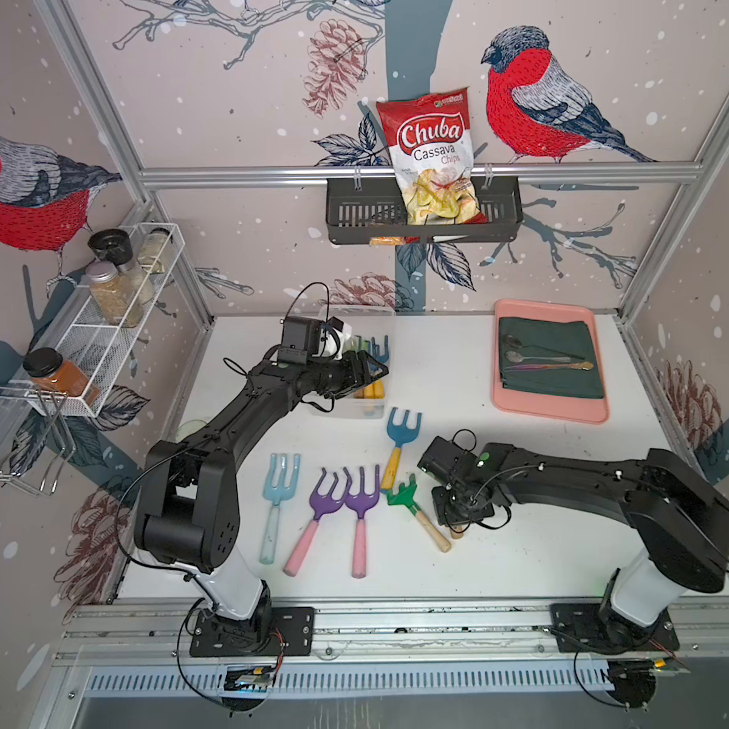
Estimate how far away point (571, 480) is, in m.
0.530
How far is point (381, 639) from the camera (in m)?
0.740
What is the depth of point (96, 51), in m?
0.785
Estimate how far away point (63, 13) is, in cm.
72.0
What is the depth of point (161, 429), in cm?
105.8
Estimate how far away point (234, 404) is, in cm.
57.6
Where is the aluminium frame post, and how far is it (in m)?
(103, 81), 0.815 m
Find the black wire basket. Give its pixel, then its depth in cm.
(355, 208), 96.2 cm
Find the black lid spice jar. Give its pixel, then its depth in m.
(113, 246), 0.740 m
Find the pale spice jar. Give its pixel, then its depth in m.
(153, 253), 0.858 m
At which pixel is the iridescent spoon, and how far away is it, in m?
(587, 364), 1.108 m
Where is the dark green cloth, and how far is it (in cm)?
(538, 356), 113.6 cm
